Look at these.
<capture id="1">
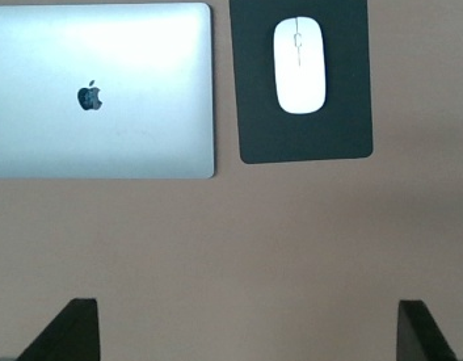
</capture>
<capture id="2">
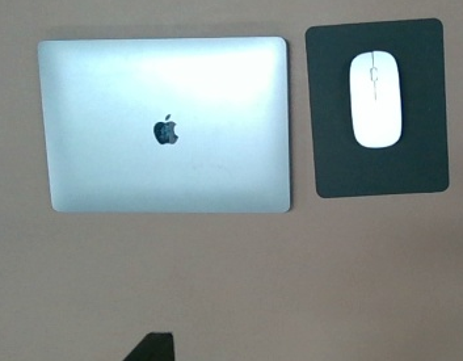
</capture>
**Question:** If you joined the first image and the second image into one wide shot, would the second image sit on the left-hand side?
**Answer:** yes

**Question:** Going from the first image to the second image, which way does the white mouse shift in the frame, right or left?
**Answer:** right

